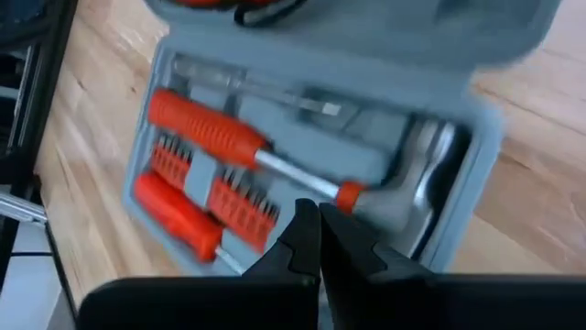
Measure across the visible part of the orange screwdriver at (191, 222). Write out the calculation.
Physical size ≈ 2.0 cm
Opposite edges: (178, 237), (202, 211)
Apparent size = √((202 − 178)² + (237 − 211)²) = 35 px
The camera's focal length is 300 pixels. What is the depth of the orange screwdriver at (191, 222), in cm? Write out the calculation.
Depth = focal length × physical size / apparent size = 300 × 2.0 / 35 = 17.1 cm
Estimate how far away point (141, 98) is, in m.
0.263
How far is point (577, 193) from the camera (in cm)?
9.0
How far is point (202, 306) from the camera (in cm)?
3.4
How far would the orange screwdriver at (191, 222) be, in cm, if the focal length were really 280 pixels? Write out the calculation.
Depth = focal length × physical size / apparent size = 280 × 2.0 / 35 = 16.0 cm
